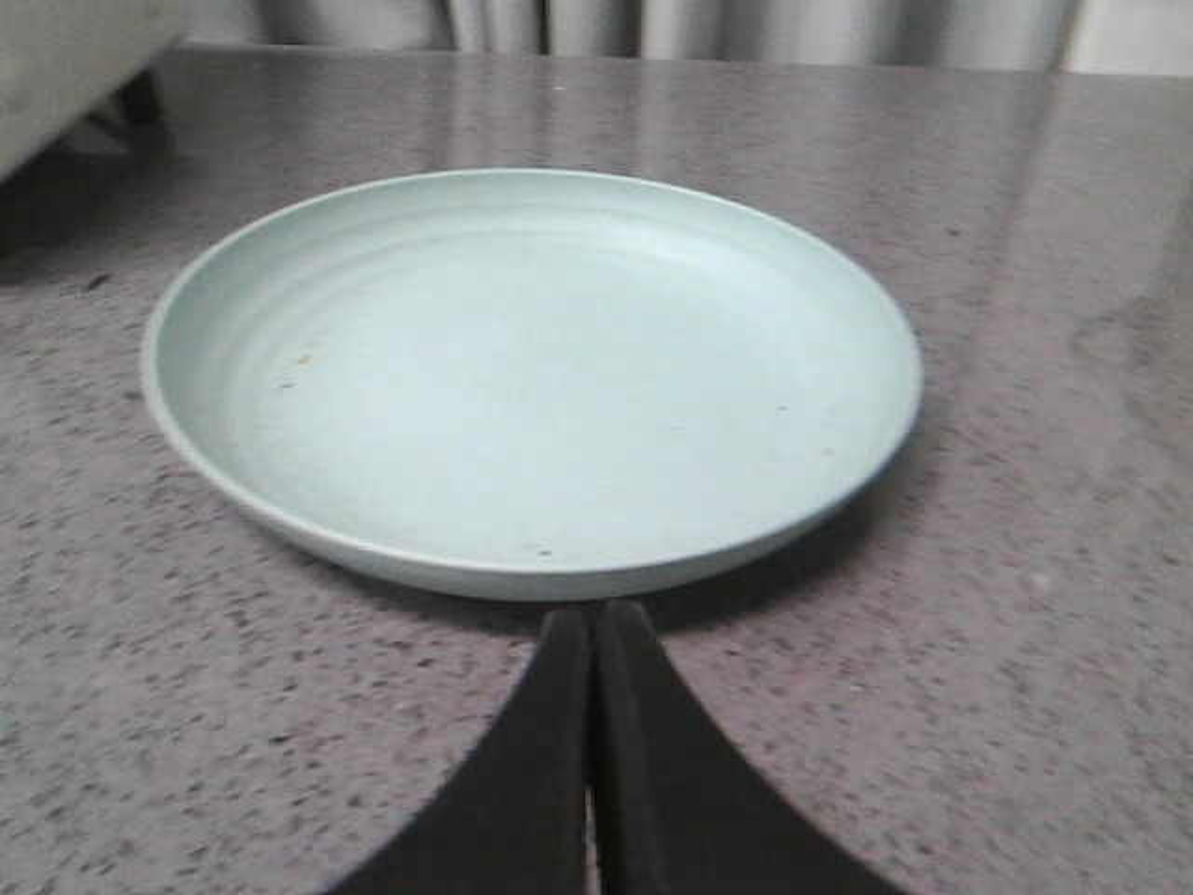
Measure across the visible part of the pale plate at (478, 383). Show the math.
Real size ≈ 19.0 cm
Edge pixels: (146, 385), (919, 385)
Apparent size = 919 − 146 = 773 px
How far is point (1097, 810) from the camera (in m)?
0.17
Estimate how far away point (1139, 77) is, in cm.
59.9
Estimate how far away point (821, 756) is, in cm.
17.7
